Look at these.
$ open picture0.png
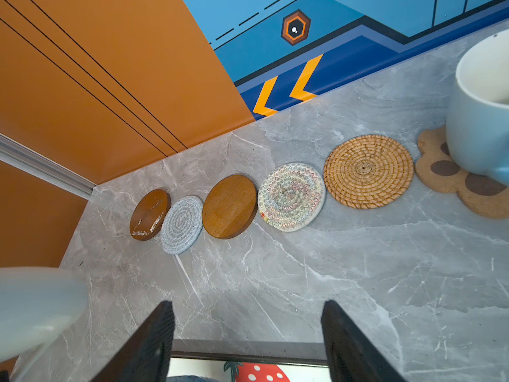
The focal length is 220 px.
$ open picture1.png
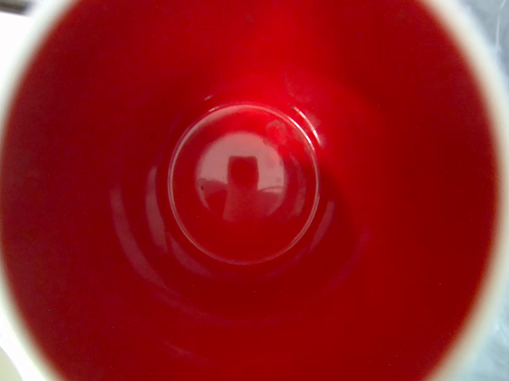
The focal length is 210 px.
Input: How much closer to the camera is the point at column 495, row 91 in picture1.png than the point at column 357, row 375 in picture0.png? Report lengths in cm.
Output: 3.5 cm
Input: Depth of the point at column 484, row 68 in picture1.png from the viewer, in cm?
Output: 3.3 cm
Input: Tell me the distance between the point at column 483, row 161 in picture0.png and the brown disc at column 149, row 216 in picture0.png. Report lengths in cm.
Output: 51.1 cm
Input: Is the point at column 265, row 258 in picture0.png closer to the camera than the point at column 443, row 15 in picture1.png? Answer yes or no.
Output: no
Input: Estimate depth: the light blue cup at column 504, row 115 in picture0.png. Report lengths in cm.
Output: 15.9 cm
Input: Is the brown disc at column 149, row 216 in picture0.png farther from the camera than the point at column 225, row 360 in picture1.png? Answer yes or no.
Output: yes
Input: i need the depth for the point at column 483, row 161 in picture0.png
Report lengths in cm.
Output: 20.9 cm
